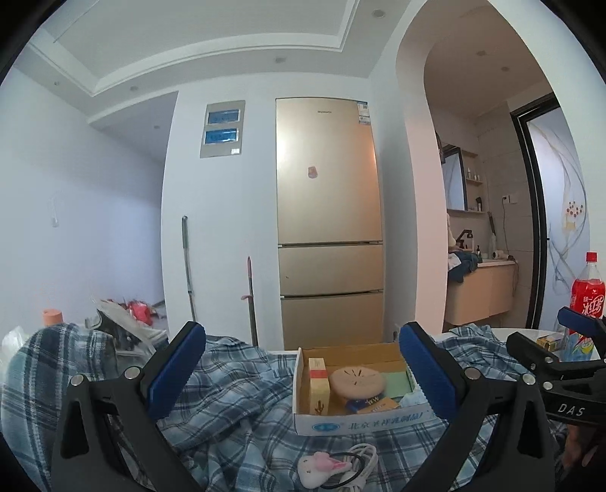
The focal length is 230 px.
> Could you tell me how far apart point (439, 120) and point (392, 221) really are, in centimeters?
125.7
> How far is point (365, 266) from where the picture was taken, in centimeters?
113.5
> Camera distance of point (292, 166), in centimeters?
109.3
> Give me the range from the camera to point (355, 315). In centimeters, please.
113.8
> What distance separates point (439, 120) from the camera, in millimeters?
1668
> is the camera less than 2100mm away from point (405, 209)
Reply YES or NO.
YES
